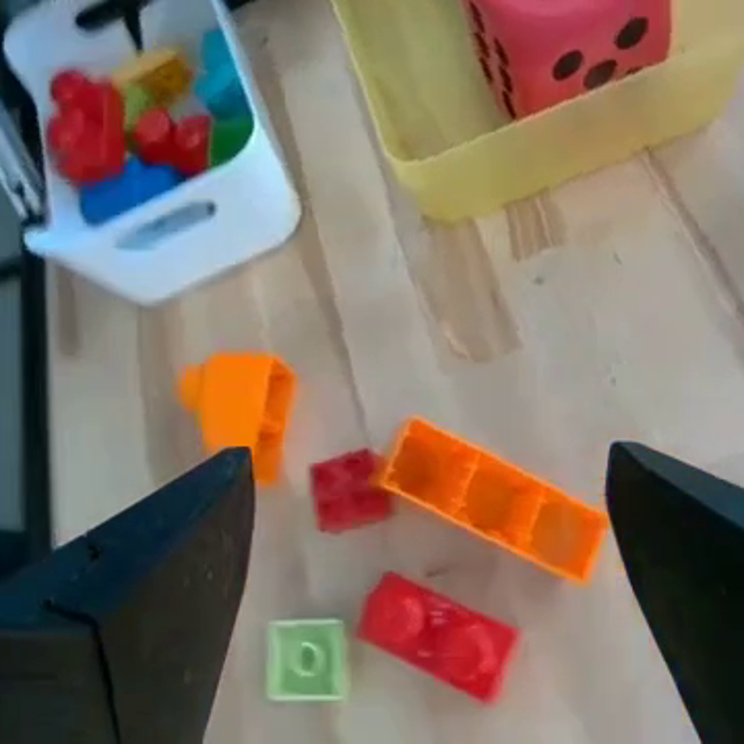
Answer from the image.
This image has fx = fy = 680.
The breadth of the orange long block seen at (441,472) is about 3.1 cm.
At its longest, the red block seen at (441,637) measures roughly 5.9 cm.
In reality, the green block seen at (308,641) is 3.5 cm wide.
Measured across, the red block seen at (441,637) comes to 2.8 cm.
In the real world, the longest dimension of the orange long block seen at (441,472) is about 9.5 cm.
